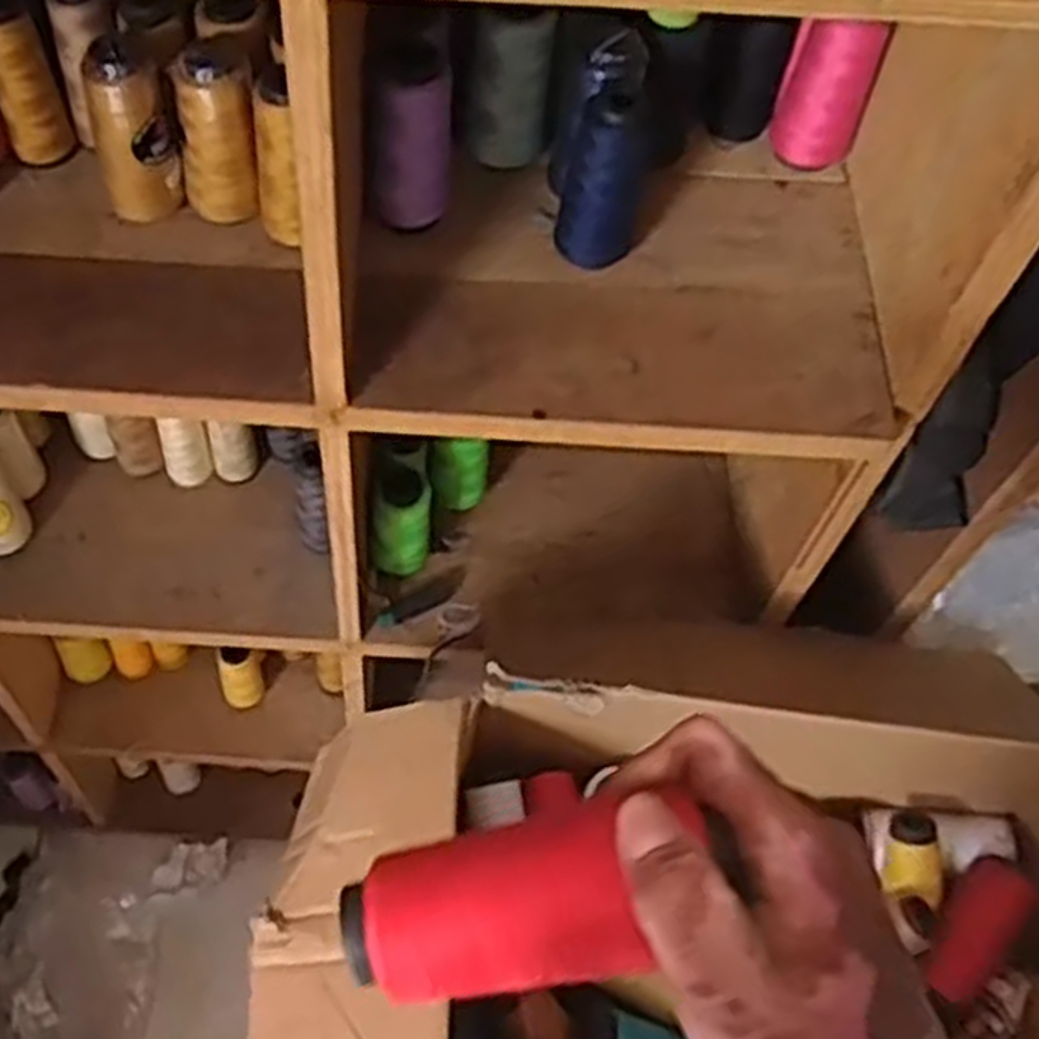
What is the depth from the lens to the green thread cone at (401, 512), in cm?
91.8
